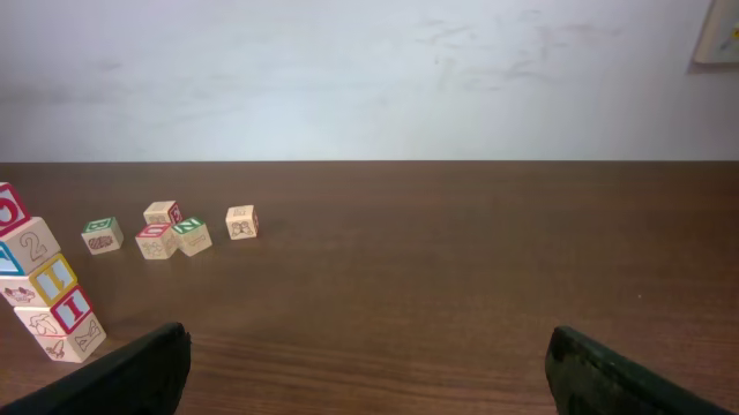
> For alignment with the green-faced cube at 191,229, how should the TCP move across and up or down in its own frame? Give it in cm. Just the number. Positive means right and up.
(-19.8, -12.6)
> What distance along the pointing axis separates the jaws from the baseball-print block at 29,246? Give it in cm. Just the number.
15.5
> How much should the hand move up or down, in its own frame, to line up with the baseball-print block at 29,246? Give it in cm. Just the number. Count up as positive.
-6.4
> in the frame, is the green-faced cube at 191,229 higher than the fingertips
yes
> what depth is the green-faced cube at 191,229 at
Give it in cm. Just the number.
41.8
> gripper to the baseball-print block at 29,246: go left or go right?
left
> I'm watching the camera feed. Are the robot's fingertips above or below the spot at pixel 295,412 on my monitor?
above
